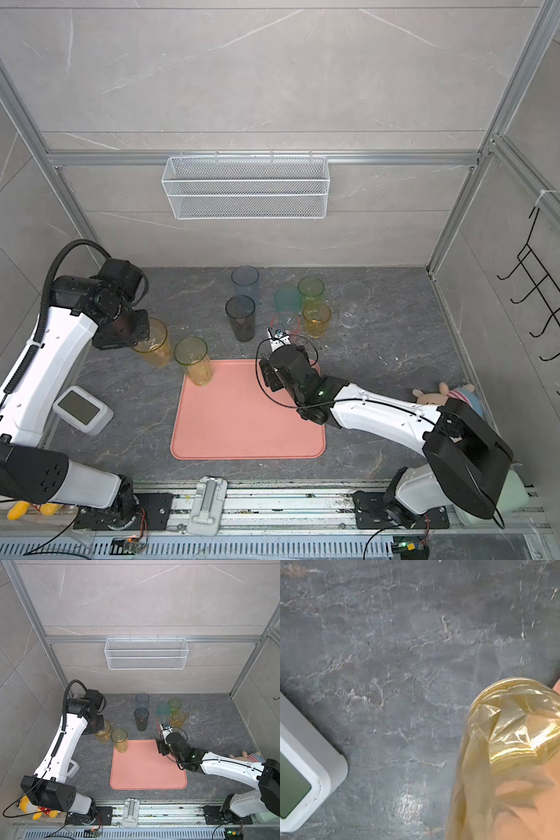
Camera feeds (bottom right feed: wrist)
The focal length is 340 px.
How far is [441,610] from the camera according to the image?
0.32 meters

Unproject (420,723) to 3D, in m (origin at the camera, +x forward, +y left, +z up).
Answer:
(0.337, -0.003, -0.021)

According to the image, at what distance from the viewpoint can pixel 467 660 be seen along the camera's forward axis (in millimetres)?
321

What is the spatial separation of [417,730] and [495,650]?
4.08 inches

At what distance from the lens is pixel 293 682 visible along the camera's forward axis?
1.174 ft

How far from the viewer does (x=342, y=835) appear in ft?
1.20

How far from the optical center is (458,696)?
0.33 metres

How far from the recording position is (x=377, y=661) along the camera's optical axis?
0.34 metres

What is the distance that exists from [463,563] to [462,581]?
0.01 m

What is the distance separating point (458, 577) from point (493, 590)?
0.111 feet

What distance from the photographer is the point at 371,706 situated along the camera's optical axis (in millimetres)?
345

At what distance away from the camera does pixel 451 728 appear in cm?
33.2

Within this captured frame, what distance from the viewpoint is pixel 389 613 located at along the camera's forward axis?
33.1 cm

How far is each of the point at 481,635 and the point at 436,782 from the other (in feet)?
0.46

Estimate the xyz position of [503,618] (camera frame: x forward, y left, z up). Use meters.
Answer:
(0.311, -0.078, 0.070)

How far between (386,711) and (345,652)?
0.07 meters

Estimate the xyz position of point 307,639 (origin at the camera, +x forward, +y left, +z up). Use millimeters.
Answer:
(350, 109, 57)
